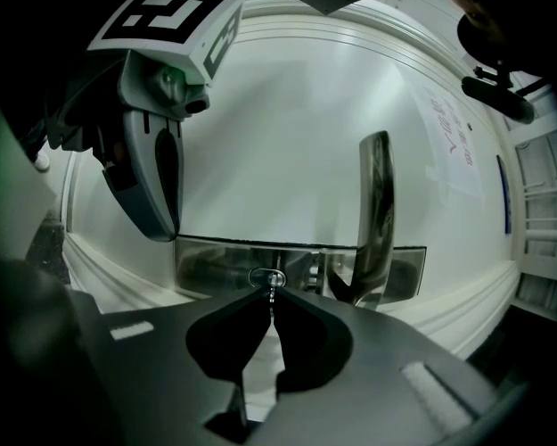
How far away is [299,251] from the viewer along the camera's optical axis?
0.438ft

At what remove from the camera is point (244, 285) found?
0.451 ft

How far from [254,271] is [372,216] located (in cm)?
12.0

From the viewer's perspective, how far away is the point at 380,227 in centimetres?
7.2

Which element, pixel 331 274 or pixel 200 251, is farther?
pixel 200 251

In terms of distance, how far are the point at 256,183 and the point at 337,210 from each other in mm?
97

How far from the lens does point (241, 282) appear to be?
0.453ft

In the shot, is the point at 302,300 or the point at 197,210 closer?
the point at 302,300

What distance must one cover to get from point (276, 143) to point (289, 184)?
54 millimetres

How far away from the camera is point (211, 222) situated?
0.501 feet

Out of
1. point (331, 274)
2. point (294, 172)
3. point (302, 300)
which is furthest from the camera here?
point (294, 172)

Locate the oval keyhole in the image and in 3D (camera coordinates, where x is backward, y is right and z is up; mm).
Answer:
(265, 278), at (-134, -14, -58)

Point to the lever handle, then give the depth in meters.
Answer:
(378,205), 0.073 meters

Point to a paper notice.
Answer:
[454,130]

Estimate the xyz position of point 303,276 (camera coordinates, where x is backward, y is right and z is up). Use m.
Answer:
(-0.131, 0.025, -0.055)

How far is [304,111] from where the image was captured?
0.144m

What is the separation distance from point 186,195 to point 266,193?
109 millimetres

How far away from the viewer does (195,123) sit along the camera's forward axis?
15.8cm

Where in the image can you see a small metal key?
(273, 298)

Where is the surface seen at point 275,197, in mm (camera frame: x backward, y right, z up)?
(-147, -3, 28)

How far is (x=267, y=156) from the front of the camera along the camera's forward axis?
14.8cm
